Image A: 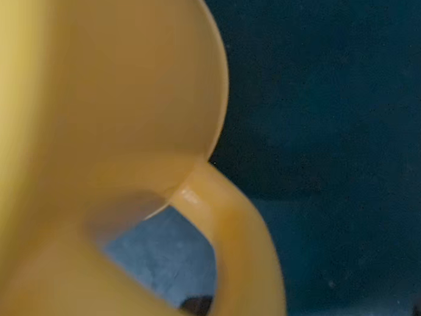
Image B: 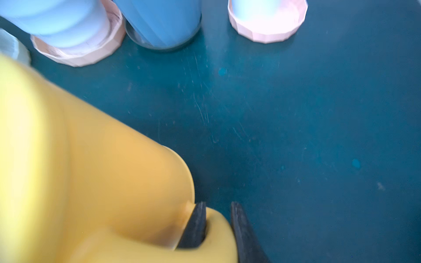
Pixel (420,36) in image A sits 14 centimetres from the camera.
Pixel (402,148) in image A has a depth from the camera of 14 centimetres.
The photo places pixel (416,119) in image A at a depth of 14 centimetres.
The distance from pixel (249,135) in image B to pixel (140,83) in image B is 18 centimetres.
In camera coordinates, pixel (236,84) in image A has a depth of 15 centimetres.
